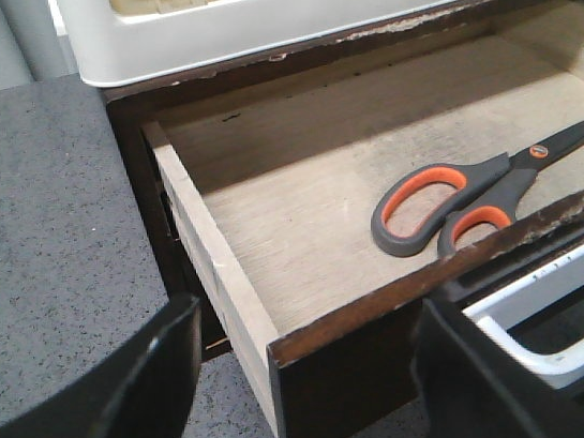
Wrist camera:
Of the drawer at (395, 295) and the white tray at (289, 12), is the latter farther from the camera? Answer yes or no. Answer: Yes
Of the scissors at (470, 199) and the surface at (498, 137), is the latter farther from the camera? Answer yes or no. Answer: Yes
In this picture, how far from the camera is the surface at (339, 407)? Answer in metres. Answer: 0.189
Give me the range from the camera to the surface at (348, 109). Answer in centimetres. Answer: 38.0
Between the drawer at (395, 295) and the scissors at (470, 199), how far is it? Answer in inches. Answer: 6.0
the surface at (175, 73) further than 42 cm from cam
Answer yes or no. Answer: No
